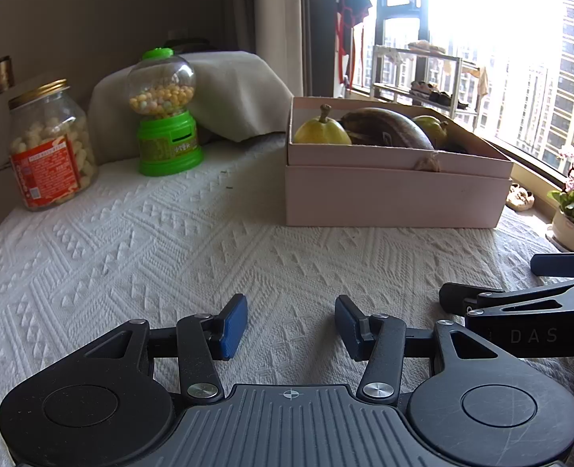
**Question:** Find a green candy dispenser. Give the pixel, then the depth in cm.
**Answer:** 168,116, 30.2 centimetres

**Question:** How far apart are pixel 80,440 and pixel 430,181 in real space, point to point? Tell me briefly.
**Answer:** Looks like 23.9 centimetres.

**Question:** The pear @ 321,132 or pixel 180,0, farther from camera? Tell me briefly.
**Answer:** Pixel 180,0.

